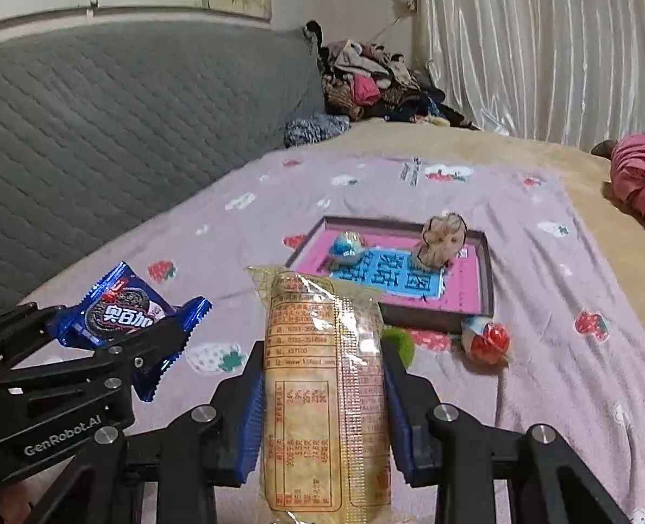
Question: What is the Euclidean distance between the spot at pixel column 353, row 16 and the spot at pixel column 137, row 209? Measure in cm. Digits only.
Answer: 257.4

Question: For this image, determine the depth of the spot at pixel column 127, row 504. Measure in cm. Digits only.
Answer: 4.9

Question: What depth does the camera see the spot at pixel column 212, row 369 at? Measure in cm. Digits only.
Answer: 36.6

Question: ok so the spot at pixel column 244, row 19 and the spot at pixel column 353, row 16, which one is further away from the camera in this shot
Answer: spot at pixel column 353, row 16

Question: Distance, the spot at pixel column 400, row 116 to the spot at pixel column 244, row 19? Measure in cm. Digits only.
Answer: 107.5

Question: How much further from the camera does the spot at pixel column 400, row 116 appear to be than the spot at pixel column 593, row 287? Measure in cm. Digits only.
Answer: 143.5

